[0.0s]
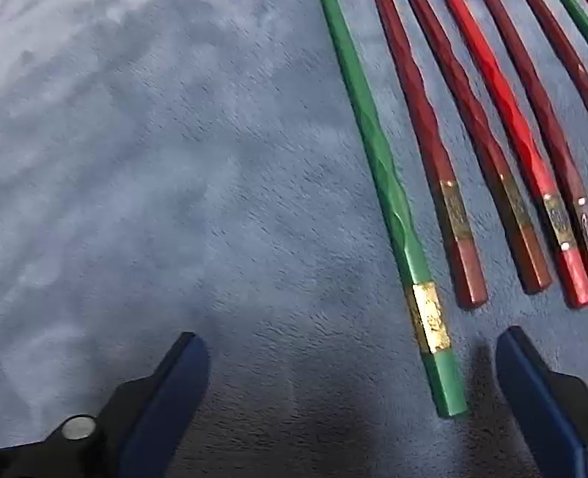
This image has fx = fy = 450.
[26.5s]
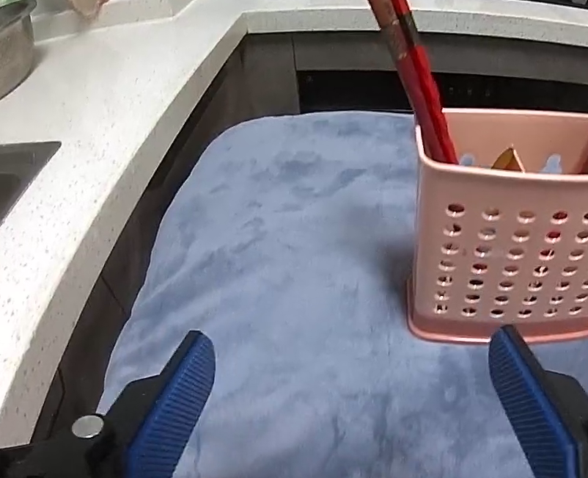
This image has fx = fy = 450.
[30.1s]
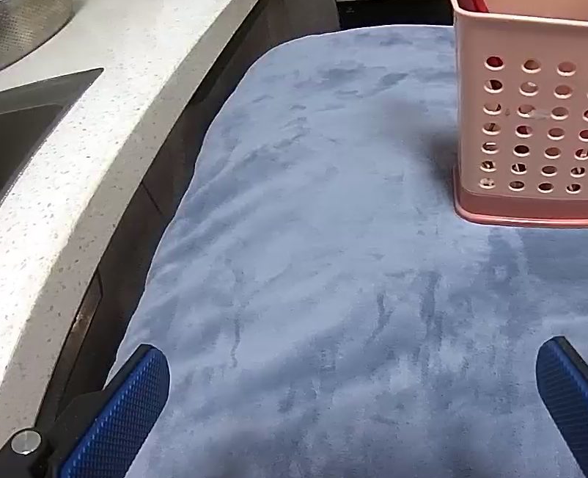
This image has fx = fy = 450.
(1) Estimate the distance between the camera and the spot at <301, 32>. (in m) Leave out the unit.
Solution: 0.777
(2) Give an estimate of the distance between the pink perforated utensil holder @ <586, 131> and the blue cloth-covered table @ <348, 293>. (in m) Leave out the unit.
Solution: 0.170
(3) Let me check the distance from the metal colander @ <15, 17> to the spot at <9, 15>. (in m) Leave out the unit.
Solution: 0.010
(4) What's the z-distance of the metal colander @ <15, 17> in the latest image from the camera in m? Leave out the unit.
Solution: 0.533
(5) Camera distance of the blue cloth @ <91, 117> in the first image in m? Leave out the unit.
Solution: 0.145
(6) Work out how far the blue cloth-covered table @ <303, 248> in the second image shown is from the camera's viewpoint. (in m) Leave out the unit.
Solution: 0.371
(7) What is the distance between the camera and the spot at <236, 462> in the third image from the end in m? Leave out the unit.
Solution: 0.113
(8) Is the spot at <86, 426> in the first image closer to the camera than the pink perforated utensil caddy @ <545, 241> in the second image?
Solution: Yes
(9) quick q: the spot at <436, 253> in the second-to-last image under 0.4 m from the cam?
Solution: Yes
